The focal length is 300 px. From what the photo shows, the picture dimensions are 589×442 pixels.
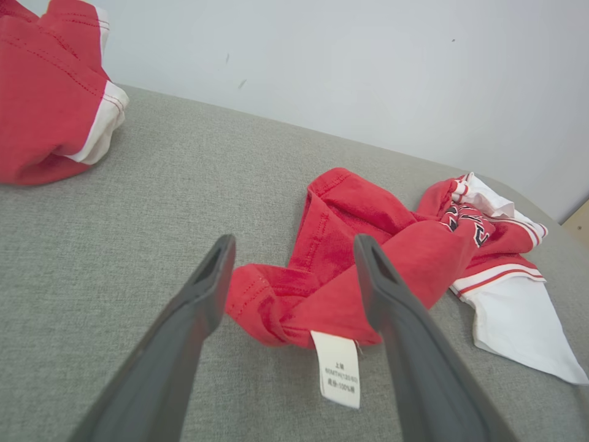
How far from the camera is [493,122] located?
707 mm

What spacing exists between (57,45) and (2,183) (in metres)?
0.098

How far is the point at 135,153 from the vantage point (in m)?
0.251

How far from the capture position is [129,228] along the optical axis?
193mm

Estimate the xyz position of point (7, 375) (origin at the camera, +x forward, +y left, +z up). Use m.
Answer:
(0.121, 0.128, -0.068)

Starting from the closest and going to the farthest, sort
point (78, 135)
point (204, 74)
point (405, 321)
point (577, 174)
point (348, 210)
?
point (405, 321) → point (78, 135) → point (348, 210) → point (204, 74) → point (577, 174)

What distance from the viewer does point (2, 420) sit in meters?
0.110

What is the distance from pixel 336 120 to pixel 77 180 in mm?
507

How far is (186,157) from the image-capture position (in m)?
0.270

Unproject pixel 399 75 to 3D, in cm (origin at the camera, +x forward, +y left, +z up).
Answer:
(59.1, -20.7, 28.5)

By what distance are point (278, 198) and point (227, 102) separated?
360 mm

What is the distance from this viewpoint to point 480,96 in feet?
2.161

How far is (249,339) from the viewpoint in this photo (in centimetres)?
17.0

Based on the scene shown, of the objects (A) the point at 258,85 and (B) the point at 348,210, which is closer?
(B) the point at 348,210

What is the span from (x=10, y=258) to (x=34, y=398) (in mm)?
79

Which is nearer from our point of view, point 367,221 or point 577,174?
point 367,221

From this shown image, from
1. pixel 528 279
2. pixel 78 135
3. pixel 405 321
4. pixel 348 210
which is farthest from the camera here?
pixel 528 279

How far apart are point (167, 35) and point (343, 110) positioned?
13.31 inches

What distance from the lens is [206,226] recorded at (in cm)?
21.7

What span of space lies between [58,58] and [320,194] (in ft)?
0.703

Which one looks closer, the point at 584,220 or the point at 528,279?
the point at 528,279

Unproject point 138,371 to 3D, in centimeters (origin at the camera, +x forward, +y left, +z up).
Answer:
(6.0, 3.3, -3.2)

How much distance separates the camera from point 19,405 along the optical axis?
11.5 centimetres
